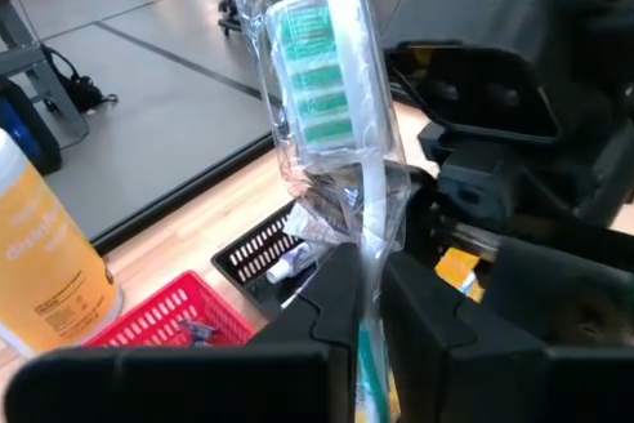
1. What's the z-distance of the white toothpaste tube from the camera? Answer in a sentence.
Looking through the camera, the white toothpaste tube is about 44.5 cm away.
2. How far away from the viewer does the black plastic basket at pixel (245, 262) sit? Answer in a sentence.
Measured from the camera, the black plastic basket at pixel (245, 262) is 44.4 cm away.
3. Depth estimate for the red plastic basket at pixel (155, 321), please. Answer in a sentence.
The camera sees the red plastic basket at pixel (155, 321) at a depth of 39.4 cm.
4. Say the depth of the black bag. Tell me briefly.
The scene depth at the black bag is 270.5 cm.
